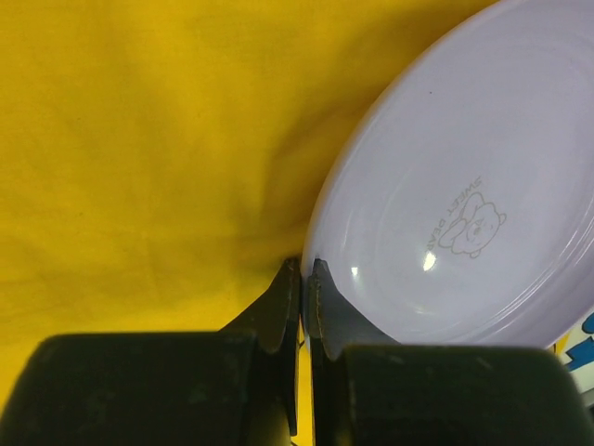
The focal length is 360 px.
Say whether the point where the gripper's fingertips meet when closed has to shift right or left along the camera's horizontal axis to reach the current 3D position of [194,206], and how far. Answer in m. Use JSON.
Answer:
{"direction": "left", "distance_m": 0.037}

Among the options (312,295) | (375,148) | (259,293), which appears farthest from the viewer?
(259,293)

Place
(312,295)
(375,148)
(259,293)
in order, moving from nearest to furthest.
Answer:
1. (312,295)
2. (375,148)
3. (259,293)

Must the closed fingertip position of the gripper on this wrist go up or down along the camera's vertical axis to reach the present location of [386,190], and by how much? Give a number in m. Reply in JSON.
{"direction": "up", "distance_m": 0.032}

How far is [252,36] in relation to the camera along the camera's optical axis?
10.4 centimetres

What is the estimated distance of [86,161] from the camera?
105 mm

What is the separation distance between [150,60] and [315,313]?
0.081 meters

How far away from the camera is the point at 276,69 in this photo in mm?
110

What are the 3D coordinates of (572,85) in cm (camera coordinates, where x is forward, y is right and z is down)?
(14.3, 10.8, -5.5)

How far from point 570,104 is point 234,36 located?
138 mm

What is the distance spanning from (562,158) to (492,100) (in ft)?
0.198

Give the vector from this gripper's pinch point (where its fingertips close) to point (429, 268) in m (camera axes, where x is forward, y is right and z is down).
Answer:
(0.024, 0.060, 0.003)

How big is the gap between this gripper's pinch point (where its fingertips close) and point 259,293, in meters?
0.021

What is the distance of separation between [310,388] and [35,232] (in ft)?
0.471

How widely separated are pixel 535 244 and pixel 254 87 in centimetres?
16.9

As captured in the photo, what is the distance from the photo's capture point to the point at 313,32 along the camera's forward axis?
0.356 feet

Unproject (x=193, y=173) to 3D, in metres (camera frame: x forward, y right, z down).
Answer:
(0.117, -0.035, -0.016)

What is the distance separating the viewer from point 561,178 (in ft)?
0.566

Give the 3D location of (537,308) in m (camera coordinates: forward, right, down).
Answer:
(0.210, 0.138, 0.050)

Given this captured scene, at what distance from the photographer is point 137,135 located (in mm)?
106

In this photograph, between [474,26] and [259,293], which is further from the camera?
[259,293]

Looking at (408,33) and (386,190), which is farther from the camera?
(386,190)

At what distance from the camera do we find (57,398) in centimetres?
3.1

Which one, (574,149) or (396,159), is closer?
(396,159)

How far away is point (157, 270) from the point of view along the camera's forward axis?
12.9 cm

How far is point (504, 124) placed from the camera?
142 millimetres
